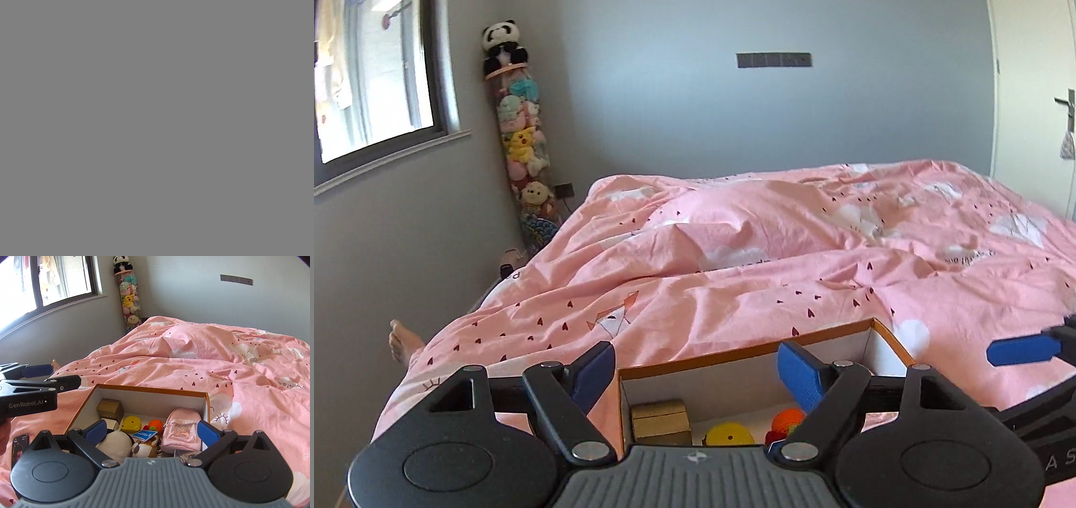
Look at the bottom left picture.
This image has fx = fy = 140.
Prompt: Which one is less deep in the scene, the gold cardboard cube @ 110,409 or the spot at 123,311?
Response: The gold cardboard cube @ 110,409.

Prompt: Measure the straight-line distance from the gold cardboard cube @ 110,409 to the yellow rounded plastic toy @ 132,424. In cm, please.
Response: 7.2cm.

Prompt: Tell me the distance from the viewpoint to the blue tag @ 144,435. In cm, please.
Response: 31.0cm.

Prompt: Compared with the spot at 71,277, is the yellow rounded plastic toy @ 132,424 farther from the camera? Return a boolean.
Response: False

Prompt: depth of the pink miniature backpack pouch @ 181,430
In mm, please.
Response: 310mm.

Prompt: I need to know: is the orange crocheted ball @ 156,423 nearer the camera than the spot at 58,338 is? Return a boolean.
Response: True

